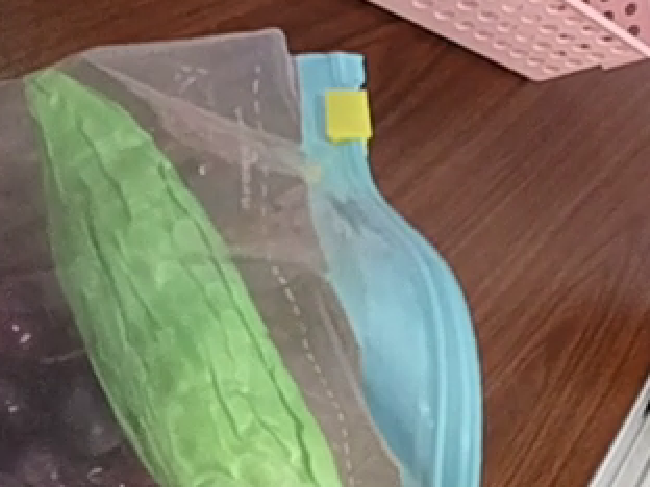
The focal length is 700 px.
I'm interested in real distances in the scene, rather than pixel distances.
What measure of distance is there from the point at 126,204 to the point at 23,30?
12.1 centimetres

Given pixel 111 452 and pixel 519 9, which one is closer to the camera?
pixel 111 452

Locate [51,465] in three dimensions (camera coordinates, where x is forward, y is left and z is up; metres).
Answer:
(0.195, 0.083, -0.066)

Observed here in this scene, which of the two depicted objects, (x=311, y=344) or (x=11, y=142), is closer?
(x=311, y=344)

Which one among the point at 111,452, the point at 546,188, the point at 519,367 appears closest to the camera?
the point at 111,452

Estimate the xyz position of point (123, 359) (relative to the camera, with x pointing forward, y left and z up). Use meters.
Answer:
(0.147, 0.044, -0.025)

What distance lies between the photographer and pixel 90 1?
245 millimetres

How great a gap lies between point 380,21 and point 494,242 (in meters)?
0.13

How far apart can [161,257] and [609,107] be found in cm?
40.4

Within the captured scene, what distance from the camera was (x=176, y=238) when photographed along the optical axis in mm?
149

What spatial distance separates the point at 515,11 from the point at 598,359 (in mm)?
222

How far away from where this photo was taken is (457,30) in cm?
34.4

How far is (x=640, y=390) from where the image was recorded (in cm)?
43.5

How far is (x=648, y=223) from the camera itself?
472 millimetres

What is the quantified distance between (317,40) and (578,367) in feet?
0.79

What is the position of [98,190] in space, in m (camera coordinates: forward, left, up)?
(0.153, 0.051, 0.011)

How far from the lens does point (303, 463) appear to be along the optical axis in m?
0.14

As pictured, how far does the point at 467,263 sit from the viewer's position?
0.35 m

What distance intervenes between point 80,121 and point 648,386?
1.372 ft

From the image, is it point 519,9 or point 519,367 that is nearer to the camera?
point 519,9

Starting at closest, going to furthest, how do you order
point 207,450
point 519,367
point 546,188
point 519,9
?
point 207,450 → point 519,9 → point 519,367 → point 546,188

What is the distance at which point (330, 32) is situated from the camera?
0.31 metres

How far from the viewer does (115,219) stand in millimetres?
150
